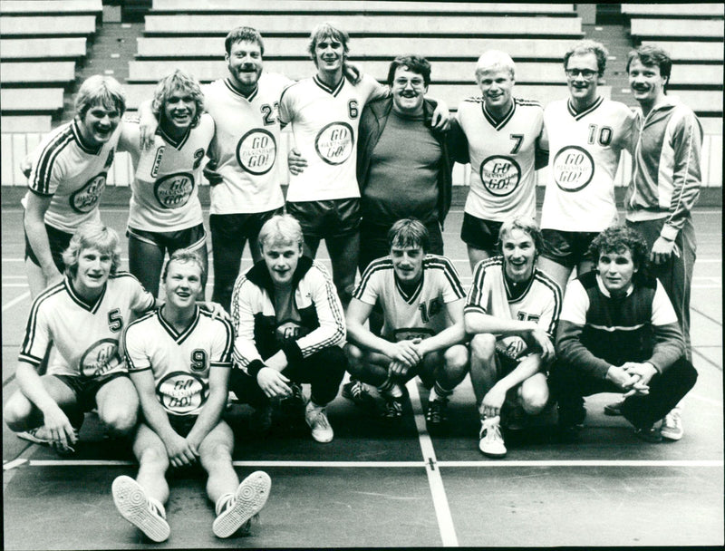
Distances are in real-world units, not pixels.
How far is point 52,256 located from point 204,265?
73 centimetres

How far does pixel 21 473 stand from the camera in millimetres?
3748

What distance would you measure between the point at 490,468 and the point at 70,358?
6.20 ft

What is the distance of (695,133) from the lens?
4.21m

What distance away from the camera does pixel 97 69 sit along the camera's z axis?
46.2ft

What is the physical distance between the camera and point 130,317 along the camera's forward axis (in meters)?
4.09

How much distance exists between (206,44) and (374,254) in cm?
1009

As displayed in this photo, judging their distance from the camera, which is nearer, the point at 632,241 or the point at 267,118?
the point at 632,241

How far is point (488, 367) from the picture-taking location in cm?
410

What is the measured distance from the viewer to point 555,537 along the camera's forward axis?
3.18 m

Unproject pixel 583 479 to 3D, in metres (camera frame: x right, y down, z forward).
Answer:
(0.92, 0.85, 3.69)

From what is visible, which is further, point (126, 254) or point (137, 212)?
point (126, 254)

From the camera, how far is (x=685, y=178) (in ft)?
13.6

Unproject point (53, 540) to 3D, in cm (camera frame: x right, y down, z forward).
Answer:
(-109, 94, 314)

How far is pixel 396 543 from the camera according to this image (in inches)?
124

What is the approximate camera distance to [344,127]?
469cm

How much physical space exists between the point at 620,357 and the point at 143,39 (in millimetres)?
11773

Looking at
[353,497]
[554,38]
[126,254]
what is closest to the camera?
[353,497]

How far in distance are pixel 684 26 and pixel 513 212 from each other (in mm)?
11546

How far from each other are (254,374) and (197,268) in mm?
528

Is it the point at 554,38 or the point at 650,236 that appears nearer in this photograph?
the point at 650,236

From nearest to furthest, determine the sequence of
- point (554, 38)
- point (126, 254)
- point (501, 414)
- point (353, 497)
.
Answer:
point (353, 497), point (501, 414), point (126, 254), point (554, 38)

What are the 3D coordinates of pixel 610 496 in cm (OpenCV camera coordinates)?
(99, 88, 354)
